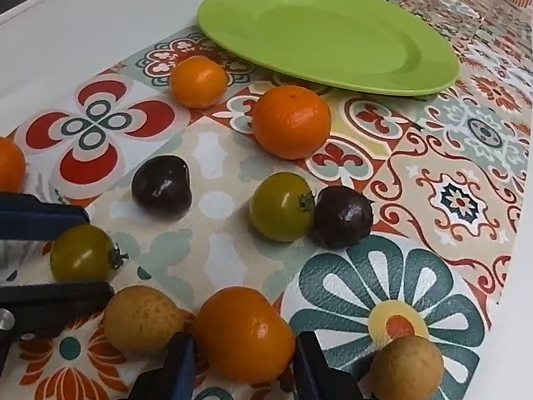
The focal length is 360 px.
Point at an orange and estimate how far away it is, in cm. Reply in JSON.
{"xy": [241, 334], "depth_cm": 10.8}
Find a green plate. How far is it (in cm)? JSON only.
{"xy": [334, 35], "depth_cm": 25.8}
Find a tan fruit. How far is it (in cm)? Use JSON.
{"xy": [406, 373], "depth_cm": 10.9}
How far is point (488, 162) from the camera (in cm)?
19.8
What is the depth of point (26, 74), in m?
0.232
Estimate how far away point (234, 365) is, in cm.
10.9
